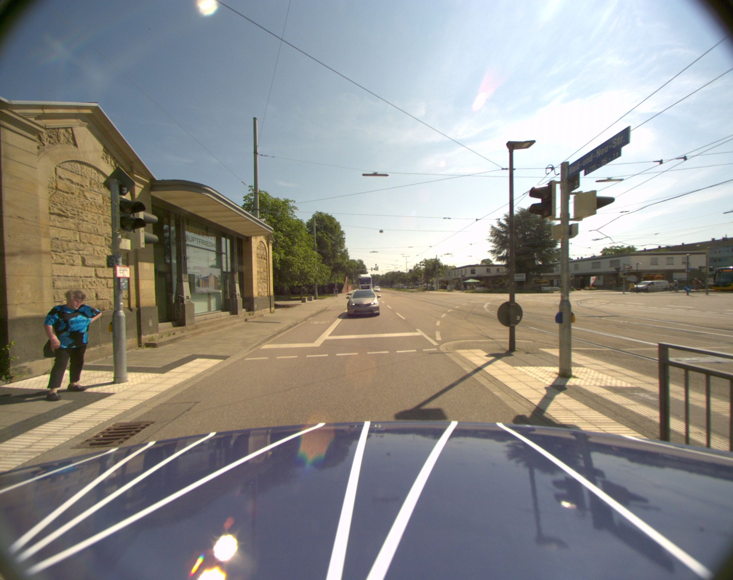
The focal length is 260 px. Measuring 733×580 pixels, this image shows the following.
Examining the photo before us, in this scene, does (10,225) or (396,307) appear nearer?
(10,225)

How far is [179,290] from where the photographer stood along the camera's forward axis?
29.5 feet

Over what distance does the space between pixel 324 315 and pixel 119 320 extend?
10443mm

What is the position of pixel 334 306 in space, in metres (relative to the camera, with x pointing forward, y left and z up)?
(22.55, 2.94, -1.18)

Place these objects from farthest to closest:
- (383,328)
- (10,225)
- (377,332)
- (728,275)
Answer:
(728,275), (383,328), (377,332), (10,225)

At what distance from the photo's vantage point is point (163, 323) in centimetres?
754

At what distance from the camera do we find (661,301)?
2091 cm

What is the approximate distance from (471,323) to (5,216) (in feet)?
41.7

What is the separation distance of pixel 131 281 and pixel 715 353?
14.2m

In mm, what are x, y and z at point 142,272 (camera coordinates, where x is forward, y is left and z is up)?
(7998, 7003, 641)

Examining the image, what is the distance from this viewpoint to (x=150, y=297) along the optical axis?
25.1 feet

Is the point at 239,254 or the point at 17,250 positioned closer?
the point at 17,250

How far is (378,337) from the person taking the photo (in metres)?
8.76

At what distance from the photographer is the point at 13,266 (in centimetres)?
428

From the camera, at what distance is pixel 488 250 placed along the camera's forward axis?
62.2 metres

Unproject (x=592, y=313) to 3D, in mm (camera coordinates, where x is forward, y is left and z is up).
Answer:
(13661, -11936, -1119)

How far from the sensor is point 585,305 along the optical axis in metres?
18.5

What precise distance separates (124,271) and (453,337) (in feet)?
29.8

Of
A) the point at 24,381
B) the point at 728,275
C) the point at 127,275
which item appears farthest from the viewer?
the point at 728,275

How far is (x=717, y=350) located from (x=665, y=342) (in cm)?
91

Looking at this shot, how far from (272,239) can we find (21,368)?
13.1m

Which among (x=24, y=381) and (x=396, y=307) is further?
(x=396, y=307)

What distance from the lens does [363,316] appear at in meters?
14.6
